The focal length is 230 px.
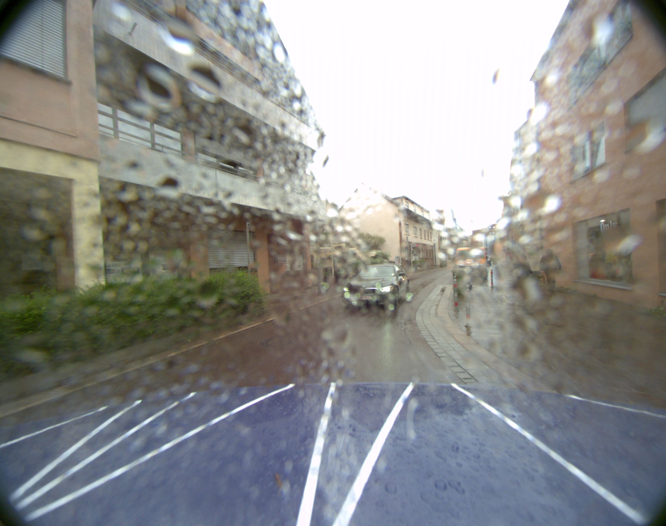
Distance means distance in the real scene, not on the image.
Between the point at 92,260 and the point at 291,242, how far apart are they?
8341 millimetres

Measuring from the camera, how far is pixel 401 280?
30.4 ft

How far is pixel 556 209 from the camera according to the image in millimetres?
10265

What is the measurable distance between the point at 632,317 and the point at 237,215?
12.4 meters

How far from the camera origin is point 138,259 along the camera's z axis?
7.05 meters

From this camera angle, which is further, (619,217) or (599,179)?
(599,179)

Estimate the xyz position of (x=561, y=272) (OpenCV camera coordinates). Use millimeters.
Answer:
(9164, 278, 9441)

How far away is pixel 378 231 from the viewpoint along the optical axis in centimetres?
2805

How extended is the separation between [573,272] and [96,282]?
48.4 feet

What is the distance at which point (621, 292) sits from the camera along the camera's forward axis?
6.72m

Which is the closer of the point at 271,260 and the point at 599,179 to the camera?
the point at 599,179

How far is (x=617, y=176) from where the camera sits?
6.73 m

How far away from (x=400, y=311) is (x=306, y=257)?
7.10m

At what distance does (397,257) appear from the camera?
2641 cm

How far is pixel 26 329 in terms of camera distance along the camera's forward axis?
3062mm

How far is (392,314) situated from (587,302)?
652cm

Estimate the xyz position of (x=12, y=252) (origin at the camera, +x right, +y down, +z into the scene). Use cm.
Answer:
(-813, -33, 591)

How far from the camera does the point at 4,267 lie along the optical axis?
5805 millimetres

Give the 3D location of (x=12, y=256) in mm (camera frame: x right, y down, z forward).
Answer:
(-8129, -239, 5912)

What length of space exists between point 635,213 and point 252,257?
41.0 ft

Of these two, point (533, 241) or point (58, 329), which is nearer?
point (58, 329)

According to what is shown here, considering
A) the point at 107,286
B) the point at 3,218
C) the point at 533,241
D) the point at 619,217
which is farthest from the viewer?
the point at 533,241

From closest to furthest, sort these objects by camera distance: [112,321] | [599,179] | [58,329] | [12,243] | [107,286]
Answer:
[58,329] < [112,321] < [107,286] < [12,243] < [599,179]
